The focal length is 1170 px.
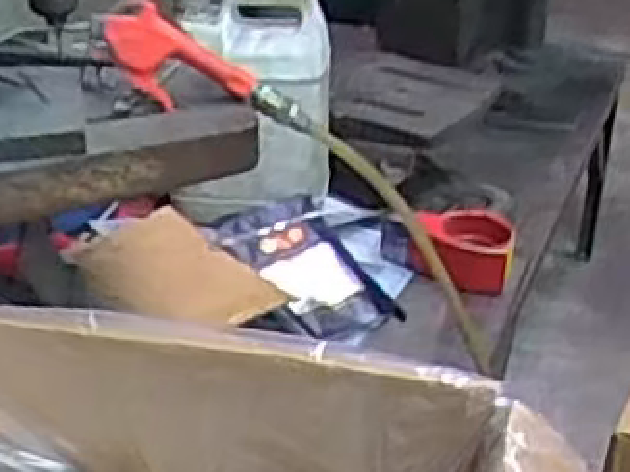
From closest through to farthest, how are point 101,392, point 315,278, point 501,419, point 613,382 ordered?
point 501,419 → point 101,392 → point 315,278 → point 613,382

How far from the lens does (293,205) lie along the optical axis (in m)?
1.276

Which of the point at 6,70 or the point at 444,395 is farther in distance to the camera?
the point at 6,70

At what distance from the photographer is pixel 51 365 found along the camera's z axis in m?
0.830

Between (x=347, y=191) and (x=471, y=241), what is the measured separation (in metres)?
0.227

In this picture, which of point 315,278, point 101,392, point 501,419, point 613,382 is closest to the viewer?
point 501,419

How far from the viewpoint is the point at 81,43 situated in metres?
0.924

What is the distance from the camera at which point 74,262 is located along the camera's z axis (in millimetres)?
1117

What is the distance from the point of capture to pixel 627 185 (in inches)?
98.04

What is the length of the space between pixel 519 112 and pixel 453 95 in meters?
0.351

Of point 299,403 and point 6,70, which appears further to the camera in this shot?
point 6,70

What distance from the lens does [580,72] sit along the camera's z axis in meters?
2.066

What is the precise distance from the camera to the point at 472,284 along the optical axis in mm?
1211

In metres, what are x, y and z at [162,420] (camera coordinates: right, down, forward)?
(-0.111, 0.134, 0.840)

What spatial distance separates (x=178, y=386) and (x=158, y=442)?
54 millimetres

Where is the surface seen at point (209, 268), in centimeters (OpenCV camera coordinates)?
(-10.3, 3.2, 112.7)

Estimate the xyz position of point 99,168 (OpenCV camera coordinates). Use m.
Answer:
(-0.157, -0.049, 0.853)

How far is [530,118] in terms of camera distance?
6.354 ft

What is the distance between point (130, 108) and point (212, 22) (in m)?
0.354

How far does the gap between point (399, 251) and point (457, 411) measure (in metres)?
0.496

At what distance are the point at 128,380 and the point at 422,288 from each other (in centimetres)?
46.4

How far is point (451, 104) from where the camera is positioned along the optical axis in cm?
158.1
